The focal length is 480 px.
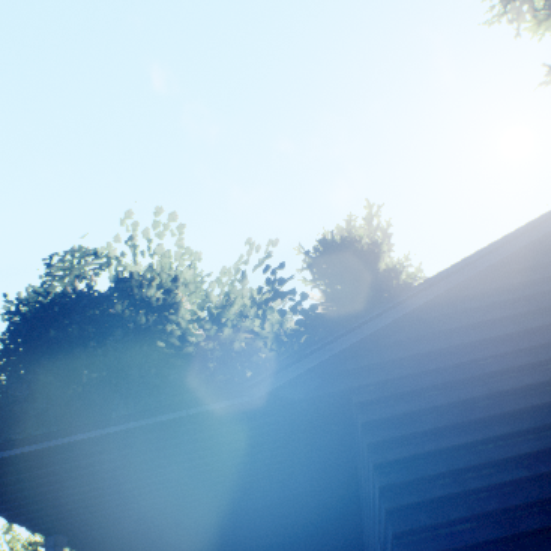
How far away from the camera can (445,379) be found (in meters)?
5.32

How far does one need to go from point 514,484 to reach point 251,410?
2.83 metres

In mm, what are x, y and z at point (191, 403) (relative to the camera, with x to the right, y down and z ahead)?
(-889, 1382, 5020)

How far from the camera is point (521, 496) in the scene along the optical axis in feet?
14.3

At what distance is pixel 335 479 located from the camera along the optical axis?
750cm

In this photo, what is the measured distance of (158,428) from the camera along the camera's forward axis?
511 cm

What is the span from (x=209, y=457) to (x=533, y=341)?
14.0 ft

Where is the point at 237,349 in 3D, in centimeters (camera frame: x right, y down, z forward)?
(-164, 338, 2109)

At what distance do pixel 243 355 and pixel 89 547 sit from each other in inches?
650

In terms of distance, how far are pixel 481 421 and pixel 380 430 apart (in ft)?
3.50

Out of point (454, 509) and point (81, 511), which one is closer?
point (454, 509)

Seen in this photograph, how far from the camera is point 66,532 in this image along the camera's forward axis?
7.29 metres

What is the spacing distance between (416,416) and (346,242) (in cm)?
2093

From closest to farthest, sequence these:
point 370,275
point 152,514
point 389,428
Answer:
point 389,428 → point 152,514 → point 370,275

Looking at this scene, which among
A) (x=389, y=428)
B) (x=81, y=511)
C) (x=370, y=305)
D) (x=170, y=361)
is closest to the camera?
(x=389, y=428)

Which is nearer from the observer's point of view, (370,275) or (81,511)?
(81,511)

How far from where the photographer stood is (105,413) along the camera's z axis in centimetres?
2270

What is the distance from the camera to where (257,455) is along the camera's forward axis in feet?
20.8

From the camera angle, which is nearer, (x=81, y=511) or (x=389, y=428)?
(x=389, y=428)

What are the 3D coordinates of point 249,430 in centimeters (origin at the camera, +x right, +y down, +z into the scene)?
(-31, 193, 576)

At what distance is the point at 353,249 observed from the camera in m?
23.4

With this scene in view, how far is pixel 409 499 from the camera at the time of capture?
14.8 ft

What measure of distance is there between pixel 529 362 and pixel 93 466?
5.33 meters
